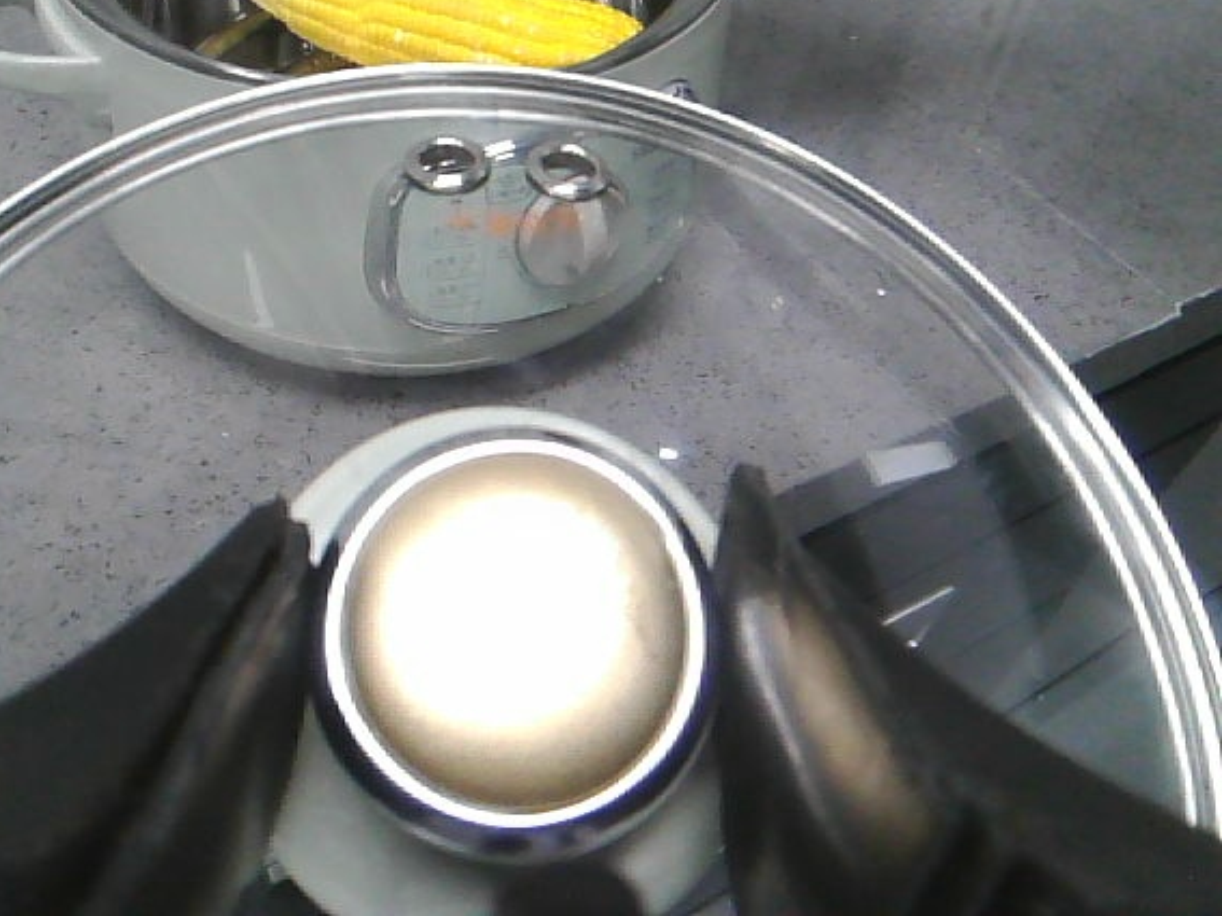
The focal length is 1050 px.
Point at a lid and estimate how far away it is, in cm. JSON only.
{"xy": [630, 264], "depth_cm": 36.3}
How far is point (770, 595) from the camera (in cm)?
10.0
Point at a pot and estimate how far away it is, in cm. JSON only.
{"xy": [242, 253], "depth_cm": 34.4}
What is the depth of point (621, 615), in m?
0.107
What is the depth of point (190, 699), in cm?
8.2
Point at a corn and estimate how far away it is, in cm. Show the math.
Pixel: (371, 9)
Edges: (261, 7), (619, 11)
Size in the image = √((619 − 261)² + (11 − 7)²) = 358 px
True size ≈ 15.4 cm
Depth = focal length × true size / size in the image = 1050 × 15.4 / 358 = 45.2 cm
